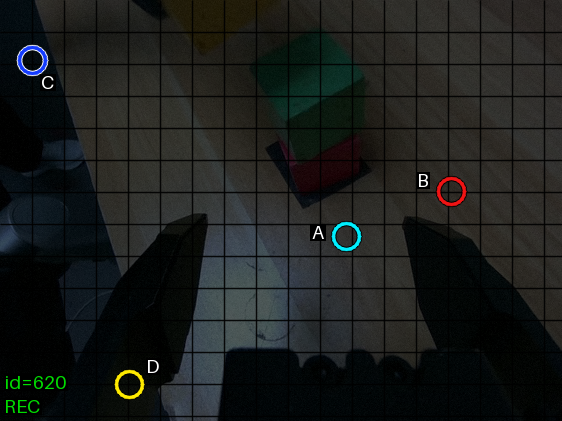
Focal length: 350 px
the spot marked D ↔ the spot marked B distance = 0.19 m
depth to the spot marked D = 0.07 m
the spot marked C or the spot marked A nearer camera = the spot marked A
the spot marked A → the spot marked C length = 1.75 m
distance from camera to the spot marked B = 0.20 m
